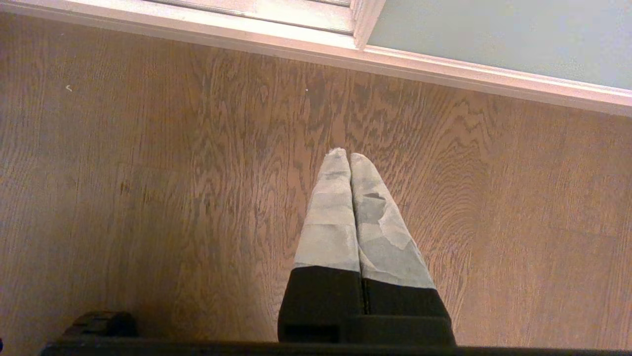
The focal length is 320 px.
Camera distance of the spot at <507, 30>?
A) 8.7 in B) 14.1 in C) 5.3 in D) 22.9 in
B
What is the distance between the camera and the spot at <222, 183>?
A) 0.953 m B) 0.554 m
B
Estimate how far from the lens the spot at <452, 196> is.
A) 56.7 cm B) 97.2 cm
A
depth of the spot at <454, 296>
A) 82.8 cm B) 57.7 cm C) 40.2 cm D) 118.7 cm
B
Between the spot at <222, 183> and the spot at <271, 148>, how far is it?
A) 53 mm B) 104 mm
B
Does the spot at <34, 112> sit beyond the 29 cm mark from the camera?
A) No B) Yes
B
